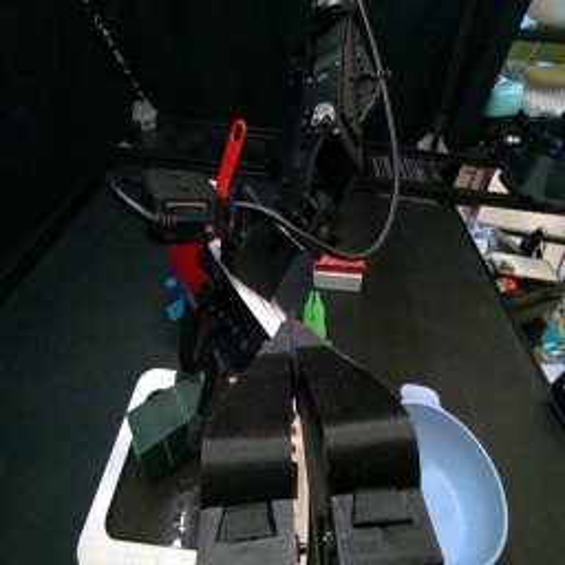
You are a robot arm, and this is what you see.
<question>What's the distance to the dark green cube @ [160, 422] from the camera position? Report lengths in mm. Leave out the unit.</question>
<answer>337</answer>
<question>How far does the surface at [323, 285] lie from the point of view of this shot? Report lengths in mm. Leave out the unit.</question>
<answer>552</answer>
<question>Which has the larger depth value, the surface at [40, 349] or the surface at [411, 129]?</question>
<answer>surface at [411, 129]</answer>
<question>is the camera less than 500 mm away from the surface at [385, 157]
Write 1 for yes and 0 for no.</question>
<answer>0</answer>
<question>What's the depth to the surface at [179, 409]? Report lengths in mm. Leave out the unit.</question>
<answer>342</answer>
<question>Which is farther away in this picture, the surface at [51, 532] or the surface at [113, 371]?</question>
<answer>surface at [113, 371]</answer>
